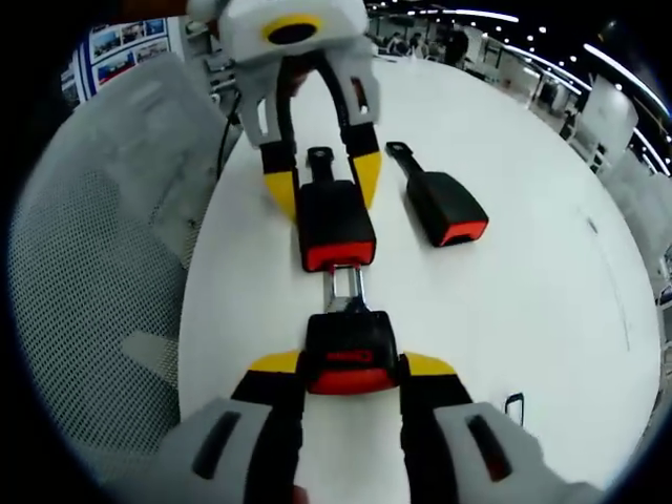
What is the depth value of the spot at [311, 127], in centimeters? 27.8
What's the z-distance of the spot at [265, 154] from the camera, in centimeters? 13.9
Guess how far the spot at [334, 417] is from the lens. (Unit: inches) 4.3
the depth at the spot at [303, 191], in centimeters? 16.5
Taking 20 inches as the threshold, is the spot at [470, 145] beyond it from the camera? no
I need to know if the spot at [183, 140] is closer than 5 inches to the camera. no
